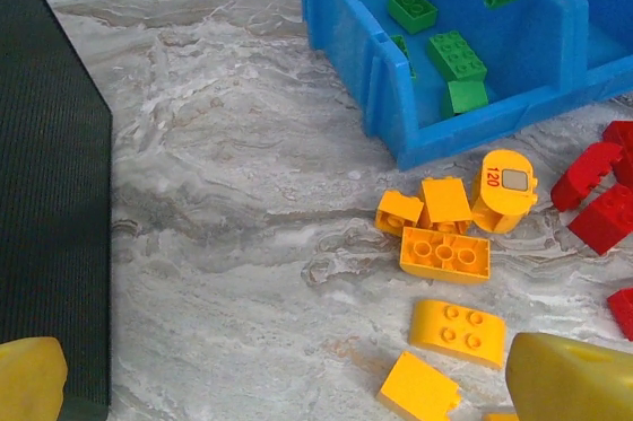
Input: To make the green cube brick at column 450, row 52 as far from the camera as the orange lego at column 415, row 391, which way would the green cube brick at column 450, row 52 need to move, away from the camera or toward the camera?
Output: toward the camera
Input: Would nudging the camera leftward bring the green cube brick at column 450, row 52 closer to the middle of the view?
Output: no
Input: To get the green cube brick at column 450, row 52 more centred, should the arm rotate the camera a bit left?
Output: no
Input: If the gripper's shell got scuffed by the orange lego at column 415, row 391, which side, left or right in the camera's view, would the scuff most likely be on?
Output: right
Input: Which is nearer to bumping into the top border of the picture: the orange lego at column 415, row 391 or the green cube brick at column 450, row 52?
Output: the green cube brick
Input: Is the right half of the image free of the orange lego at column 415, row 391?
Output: no
